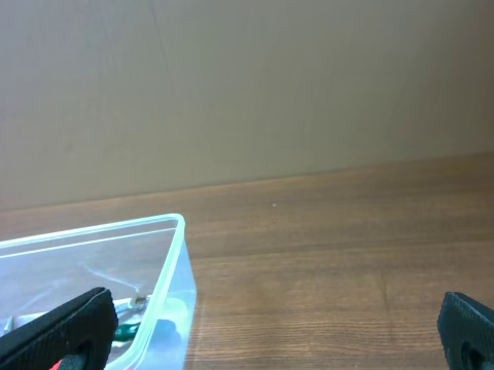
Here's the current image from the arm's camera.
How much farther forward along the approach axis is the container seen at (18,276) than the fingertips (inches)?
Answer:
8.5 inches
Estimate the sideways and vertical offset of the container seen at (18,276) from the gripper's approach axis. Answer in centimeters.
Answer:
left: 28.9 centimeters and down: 17.6 centimeters
